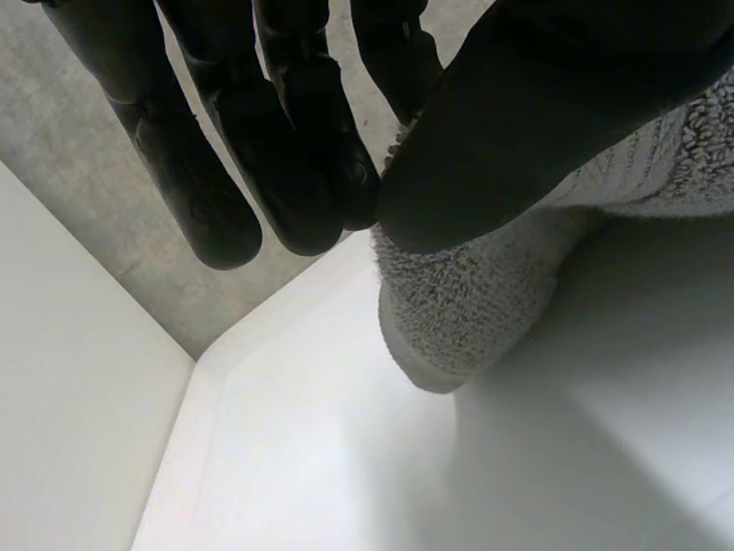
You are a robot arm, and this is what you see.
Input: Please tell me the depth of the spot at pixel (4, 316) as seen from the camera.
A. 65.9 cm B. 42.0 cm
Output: B
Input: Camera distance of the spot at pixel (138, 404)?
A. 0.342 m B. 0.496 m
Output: B
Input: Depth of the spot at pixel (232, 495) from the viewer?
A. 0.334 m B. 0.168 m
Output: A
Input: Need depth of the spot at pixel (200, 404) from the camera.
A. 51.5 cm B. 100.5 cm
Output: A
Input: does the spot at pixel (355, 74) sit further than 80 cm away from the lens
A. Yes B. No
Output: B
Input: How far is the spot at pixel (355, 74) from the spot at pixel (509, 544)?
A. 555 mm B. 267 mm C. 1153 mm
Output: A
